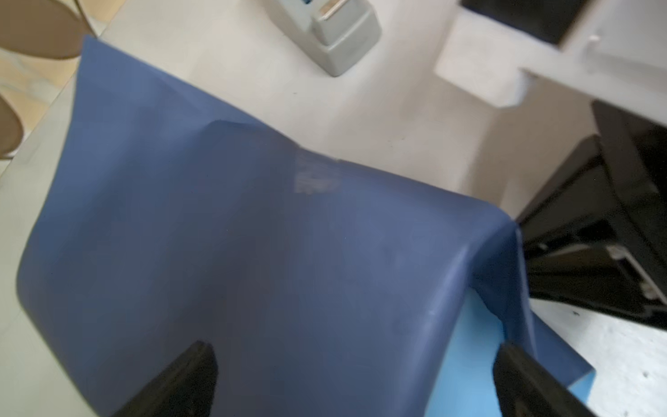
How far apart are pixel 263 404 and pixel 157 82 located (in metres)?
0.136

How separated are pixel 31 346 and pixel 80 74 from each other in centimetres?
24.6

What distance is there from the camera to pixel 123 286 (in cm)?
14.7

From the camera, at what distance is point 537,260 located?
141mm

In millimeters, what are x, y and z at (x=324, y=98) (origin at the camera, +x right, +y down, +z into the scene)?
(-6, -81, 231)

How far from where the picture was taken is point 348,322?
0.108 m

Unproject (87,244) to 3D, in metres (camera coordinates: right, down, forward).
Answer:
(-0.118, 0.015, 0.156)

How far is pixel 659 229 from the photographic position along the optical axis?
0.085 meters

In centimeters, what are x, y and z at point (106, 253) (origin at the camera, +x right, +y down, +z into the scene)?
(-10.7, 1.9, 15.3)

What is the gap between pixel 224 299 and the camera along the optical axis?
12.8 cm

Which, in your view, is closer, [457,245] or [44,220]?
[457,245]

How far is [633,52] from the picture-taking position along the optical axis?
0.069m

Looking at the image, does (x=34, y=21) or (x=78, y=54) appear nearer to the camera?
(x=34, y=21)

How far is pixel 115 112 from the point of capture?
0.148 meters

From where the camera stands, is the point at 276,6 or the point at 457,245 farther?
the point at 276,6

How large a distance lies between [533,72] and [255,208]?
4.36 inches

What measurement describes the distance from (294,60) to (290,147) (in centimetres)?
14.5

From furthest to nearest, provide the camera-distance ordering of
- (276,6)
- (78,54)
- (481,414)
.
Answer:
1. (78,54)
2. (276,6)
3. (481,414)

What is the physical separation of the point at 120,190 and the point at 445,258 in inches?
6.10

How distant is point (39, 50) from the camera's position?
35.6cm

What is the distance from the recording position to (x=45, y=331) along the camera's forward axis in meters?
0.158

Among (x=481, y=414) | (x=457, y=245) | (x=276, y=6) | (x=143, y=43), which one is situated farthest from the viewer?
(x=143, y=43)

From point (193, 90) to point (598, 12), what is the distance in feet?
0.507
